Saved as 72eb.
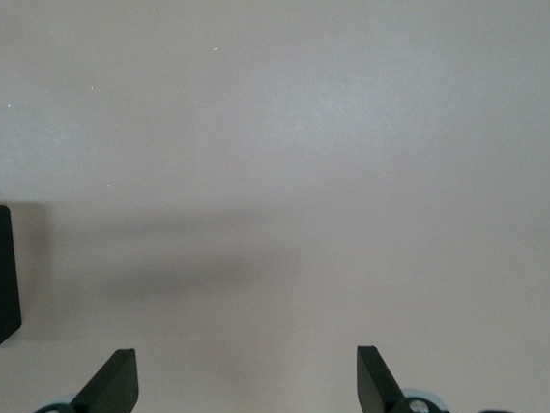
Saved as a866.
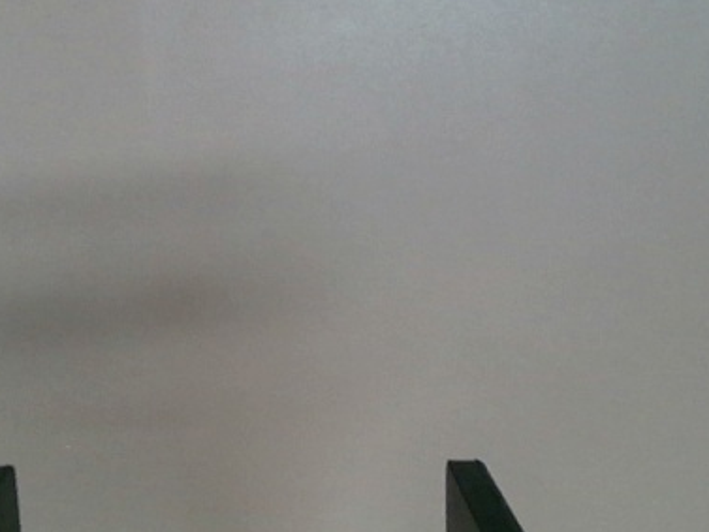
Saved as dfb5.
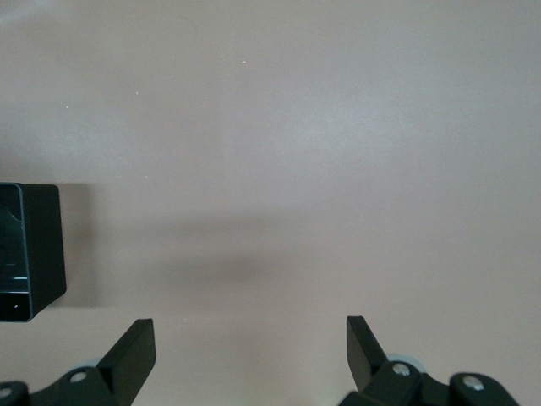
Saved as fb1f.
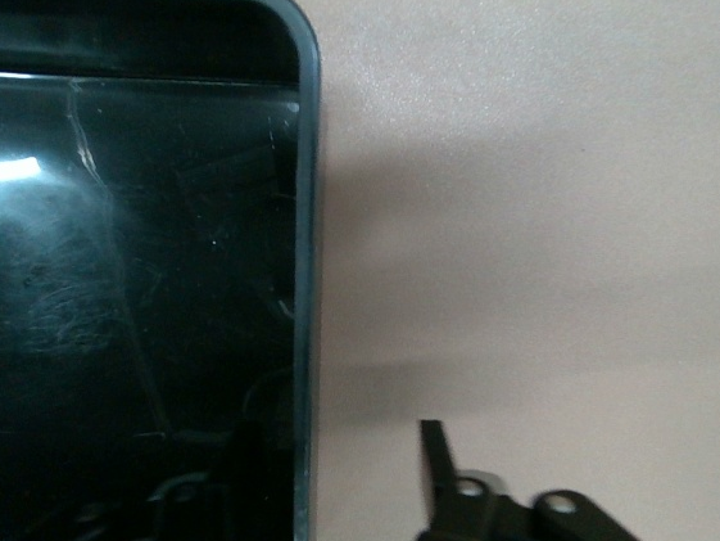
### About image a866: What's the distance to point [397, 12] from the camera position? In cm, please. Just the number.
56.9

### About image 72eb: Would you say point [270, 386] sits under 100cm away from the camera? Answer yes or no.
yes

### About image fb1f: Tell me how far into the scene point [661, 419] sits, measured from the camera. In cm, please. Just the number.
21.5

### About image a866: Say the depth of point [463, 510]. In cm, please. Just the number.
14.8

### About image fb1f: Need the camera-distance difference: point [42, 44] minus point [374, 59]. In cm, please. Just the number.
-3.6

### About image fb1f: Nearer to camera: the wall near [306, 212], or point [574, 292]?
wall near [306, 212]

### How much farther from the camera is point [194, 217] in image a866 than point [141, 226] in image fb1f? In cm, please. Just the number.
41.1

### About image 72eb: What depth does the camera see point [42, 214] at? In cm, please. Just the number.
62.5

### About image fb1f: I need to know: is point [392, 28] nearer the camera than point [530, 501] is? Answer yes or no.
yes

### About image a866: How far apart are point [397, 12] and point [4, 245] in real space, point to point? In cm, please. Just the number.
38.1

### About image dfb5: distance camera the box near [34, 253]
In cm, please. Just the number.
56.1

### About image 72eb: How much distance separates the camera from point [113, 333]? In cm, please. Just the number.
65.1

